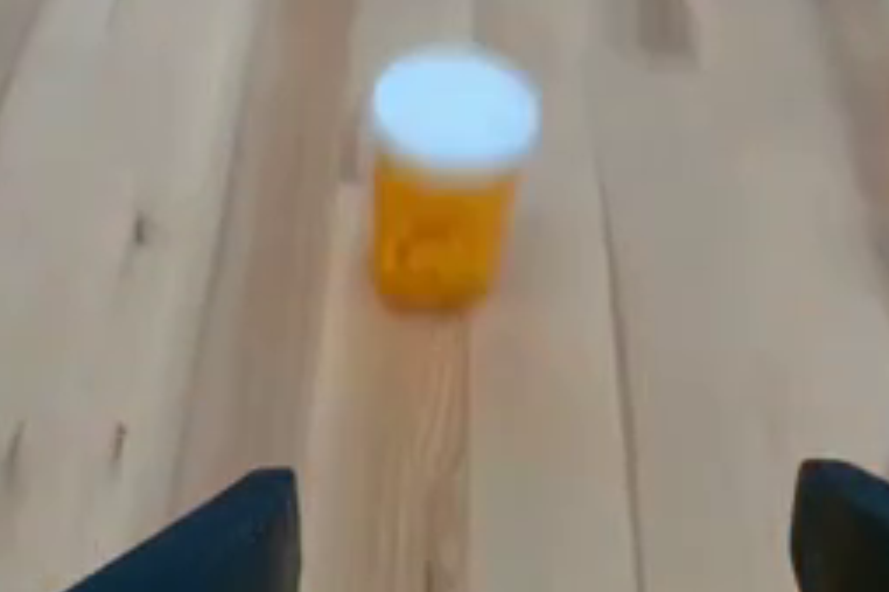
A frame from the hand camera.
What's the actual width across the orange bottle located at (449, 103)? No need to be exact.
Around 37 mm.

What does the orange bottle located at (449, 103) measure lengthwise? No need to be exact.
Around 75 mm.

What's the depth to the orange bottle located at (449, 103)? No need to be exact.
Around 302 mm.

